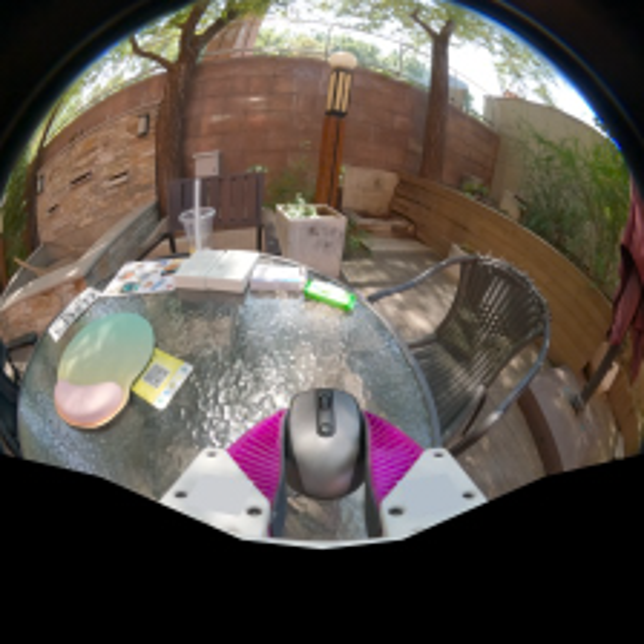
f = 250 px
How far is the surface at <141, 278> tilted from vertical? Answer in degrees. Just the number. 90
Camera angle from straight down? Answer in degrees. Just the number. 50
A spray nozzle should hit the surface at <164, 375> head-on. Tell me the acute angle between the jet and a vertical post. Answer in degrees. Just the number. 0
